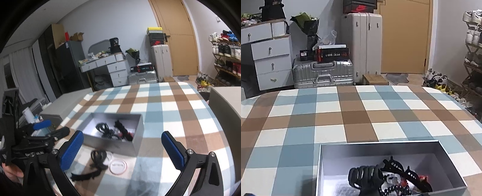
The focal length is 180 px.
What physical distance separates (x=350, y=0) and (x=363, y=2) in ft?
0.405

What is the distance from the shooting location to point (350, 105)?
0.501 metres

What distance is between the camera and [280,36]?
57.56 inches

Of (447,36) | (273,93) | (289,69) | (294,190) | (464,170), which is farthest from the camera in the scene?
(447,36)

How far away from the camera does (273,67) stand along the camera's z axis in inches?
59.81

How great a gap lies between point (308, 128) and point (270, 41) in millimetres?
1349

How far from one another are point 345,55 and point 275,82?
699 mm

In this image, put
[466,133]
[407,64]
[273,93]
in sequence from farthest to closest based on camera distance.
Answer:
1. [407,64]
2. [273,93]
3. [466,133]

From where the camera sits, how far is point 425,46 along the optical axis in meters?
2.387

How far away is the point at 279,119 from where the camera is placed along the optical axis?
42.5 cm

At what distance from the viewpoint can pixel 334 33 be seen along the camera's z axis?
1.685 meters

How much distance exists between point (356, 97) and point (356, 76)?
1197mm

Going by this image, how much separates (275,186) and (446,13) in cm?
254.3

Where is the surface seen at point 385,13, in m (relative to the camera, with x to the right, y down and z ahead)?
(0.314, -1.041, 2.081)

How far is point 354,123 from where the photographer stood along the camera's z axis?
0.415 meters

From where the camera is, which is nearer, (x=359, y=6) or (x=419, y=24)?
(x=359, y=6)

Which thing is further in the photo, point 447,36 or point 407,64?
point 407,64

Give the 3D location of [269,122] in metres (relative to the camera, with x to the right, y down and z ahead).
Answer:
(-0.224, 0.051, 0.409)

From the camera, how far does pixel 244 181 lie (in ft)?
0.767

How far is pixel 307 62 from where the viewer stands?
56.62 inches

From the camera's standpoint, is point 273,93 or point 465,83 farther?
point 465,83

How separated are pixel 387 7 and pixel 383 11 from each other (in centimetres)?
8.8

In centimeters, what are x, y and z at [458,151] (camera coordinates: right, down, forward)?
(21.1, 9.9, 34.4)
